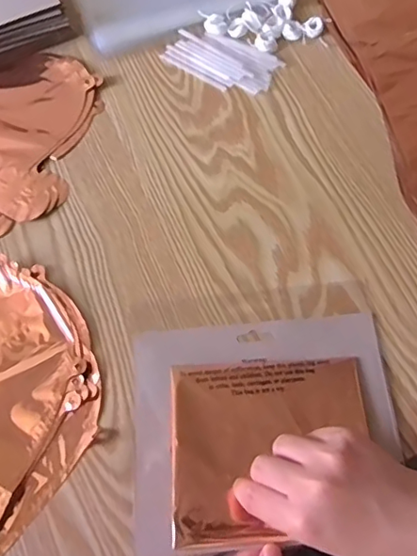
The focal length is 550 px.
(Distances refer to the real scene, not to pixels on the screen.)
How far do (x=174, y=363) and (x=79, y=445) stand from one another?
9.3cm

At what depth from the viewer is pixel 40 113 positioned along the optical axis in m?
0.534

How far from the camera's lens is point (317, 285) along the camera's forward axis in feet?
1.505

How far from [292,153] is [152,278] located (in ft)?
0.587

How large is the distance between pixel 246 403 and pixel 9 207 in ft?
0.894

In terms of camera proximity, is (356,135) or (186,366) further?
(356,135)

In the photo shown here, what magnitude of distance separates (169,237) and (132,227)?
36 mm

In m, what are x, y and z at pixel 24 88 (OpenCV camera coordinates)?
(-0.182, -0.188, 0.548)

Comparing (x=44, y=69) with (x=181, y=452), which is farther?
(x=44, y=69)

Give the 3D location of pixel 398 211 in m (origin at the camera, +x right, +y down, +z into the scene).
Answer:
(0.170, -0.060, 0.482)

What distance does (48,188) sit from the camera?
503mm

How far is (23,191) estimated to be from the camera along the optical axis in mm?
501

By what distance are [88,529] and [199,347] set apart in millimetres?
154

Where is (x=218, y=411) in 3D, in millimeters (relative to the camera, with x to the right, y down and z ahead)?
(8, 99, 407)

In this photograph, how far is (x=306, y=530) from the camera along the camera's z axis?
0.310 meters

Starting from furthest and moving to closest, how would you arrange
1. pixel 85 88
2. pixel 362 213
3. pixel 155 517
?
pixel 85 88 → pixel 362 213 → pixel 155 517

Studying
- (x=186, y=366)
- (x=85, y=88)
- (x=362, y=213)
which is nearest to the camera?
(x=186, y=366)

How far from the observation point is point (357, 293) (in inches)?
17.92

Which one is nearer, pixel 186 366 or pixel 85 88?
pixel 186 366

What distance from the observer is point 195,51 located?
22.01 inches

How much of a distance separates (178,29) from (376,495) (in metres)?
0.475

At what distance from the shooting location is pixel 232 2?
0.579 meters

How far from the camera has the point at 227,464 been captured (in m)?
0.388
